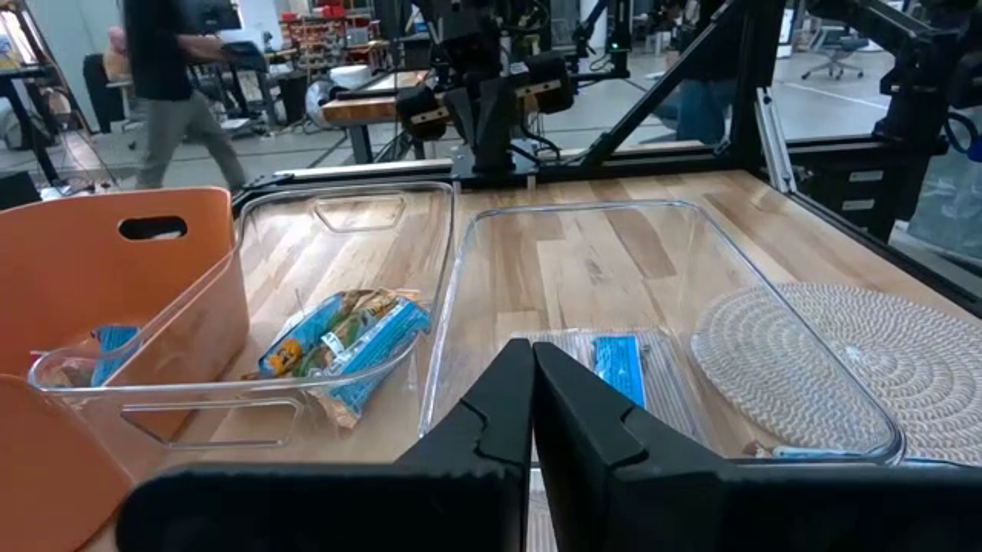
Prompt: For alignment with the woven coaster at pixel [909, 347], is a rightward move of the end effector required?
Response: Yes.

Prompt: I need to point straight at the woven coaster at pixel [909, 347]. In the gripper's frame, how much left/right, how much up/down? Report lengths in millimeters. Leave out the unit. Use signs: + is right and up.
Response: (280, -106)

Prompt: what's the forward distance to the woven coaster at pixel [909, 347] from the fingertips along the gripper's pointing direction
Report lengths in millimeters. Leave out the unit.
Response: 213

